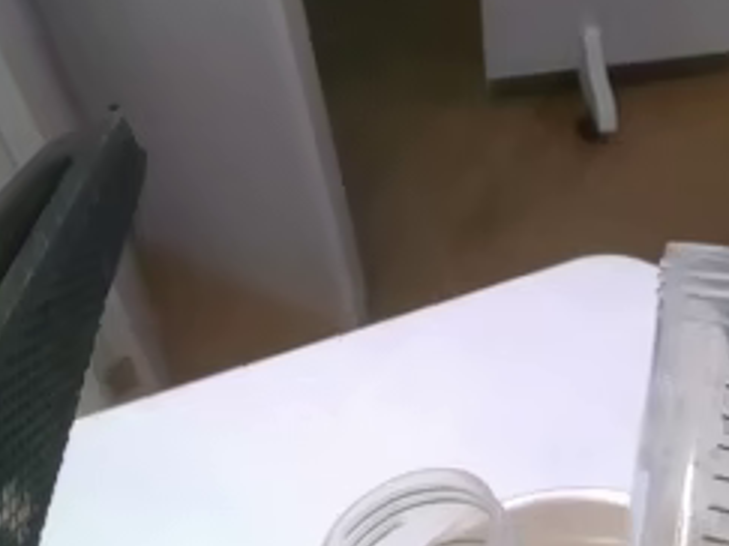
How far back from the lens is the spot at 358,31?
approximately 1.69 m
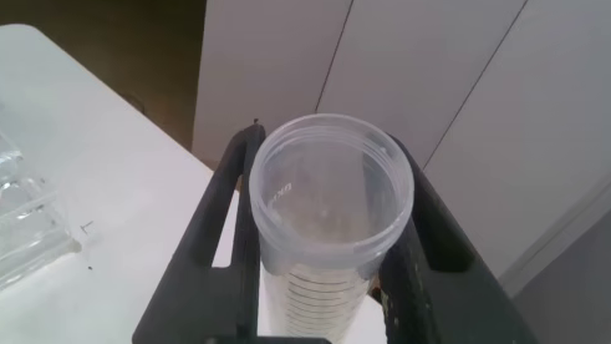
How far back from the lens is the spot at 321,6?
approximately 1.14 m
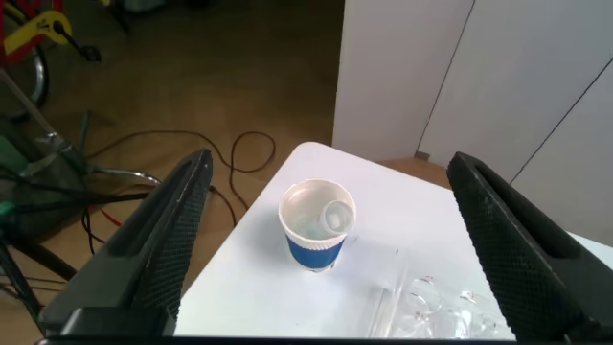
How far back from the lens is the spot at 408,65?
approximately 1.08 m
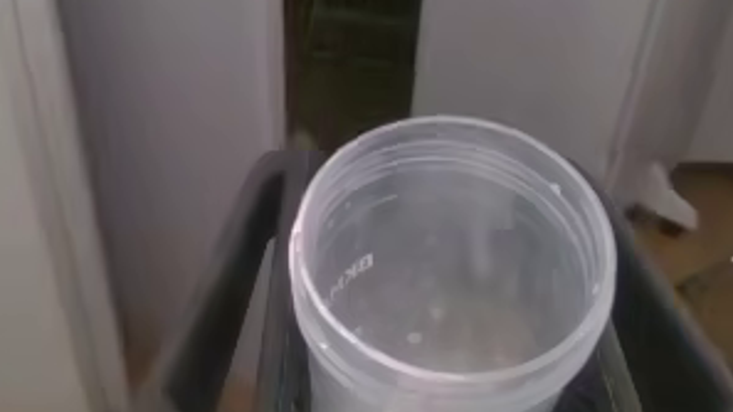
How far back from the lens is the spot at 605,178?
approximately 1.59 m
